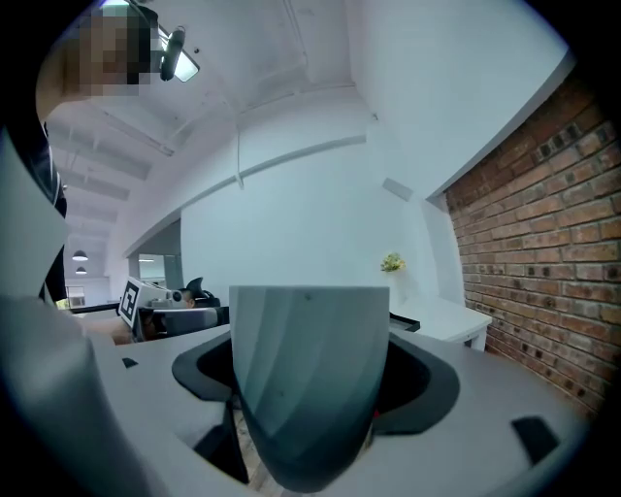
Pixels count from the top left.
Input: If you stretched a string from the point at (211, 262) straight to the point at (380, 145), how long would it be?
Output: Around 183.0 cm, point to point.
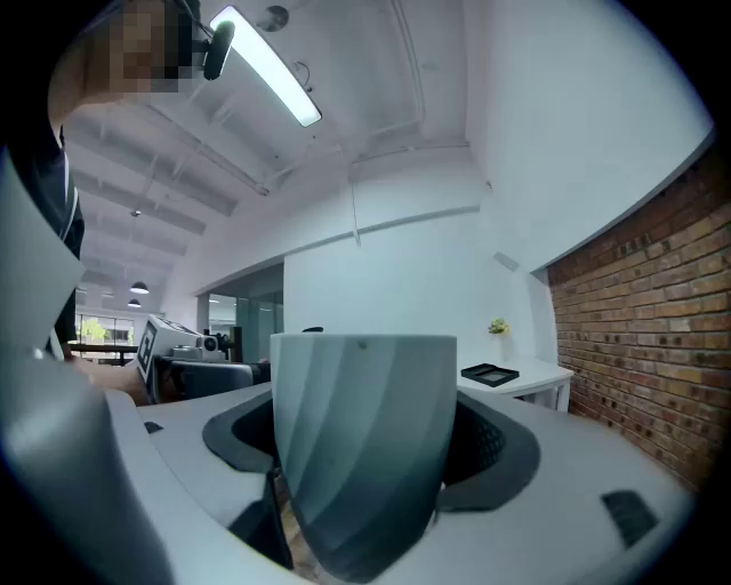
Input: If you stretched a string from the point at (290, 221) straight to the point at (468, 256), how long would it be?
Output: Around 209.8 cm, point to point.
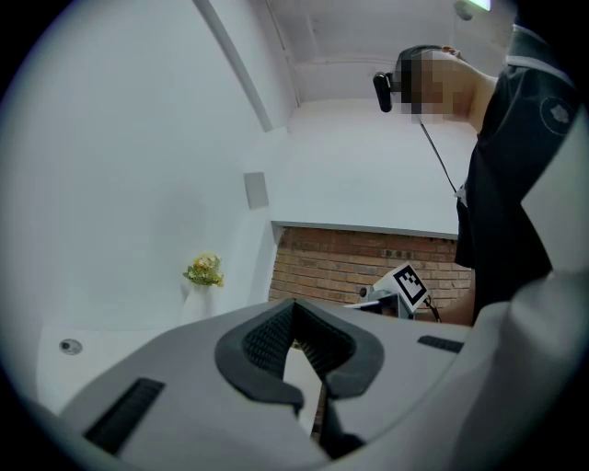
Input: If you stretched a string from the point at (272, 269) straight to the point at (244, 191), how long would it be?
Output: Around 52.8 cm, point to point.
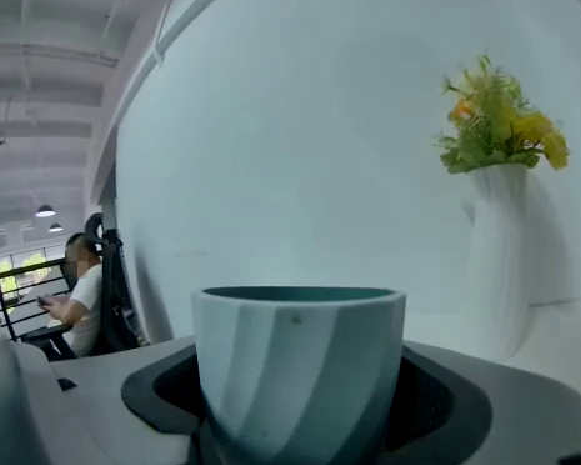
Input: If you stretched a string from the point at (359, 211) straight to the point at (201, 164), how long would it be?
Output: Around 52.8 cm, point to point.
